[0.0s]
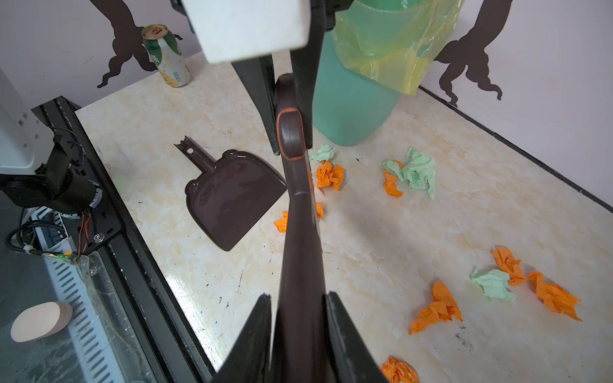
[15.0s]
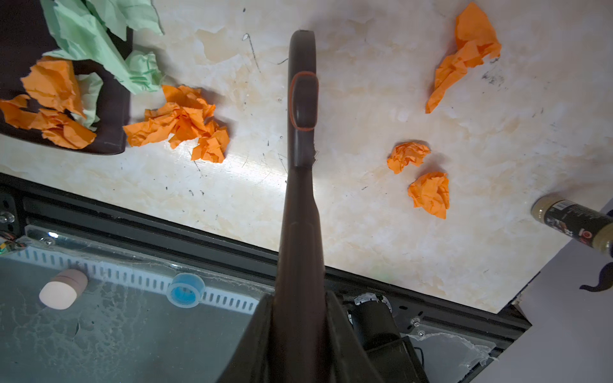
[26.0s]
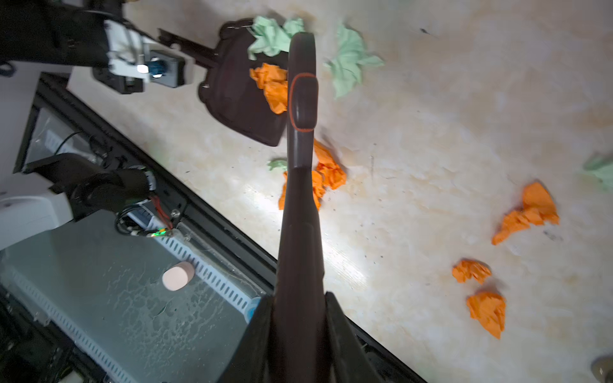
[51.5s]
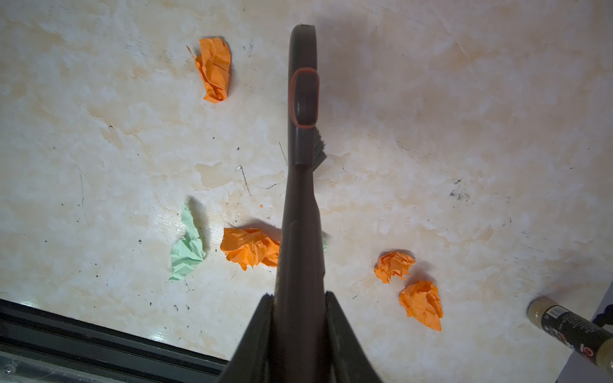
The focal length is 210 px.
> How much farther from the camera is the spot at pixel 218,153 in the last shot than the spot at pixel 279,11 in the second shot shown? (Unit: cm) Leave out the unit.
3
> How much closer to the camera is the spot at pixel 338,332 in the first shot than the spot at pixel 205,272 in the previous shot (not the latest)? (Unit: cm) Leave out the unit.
35
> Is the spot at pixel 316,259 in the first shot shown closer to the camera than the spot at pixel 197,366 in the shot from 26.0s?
Yep
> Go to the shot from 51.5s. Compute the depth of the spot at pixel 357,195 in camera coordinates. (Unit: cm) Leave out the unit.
26
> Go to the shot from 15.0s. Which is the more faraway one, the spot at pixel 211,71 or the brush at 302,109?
spot at pixel 211,71
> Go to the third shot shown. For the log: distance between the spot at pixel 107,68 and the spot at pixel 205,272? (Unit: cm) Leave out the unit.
34
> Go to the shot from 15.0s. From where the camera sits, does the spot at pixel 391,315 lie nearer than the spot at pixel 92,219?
Nope
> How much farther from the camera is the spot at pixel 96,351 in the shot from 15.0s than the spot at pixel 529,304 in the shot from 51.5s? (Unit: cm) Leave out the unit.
10
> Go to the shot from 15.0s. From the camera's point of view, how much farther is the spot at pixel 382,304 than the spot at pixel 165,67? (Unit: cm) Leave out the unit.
12
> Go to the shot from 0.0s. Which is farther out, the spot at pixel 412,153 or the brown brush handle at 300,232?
spot at pixel 412,153
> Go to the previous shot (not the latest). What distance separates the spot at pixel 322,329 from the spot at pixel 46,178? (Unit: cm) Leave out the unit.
39
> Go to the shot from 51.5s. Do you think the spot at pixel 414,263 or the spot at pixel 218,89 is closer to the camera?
spot at pixel 218,89
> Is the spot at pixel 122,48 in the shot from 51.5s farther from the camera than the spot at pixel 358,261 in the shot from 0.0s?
Nope
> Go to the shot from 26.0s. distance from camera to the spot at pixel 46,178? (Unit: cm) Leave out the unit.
27
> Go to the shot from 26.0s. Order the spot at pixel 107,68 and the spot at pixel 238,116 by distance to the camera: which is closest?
spot at pixel 107,68
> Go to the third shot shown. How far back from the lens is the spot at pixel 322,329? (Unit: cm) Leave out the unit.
7
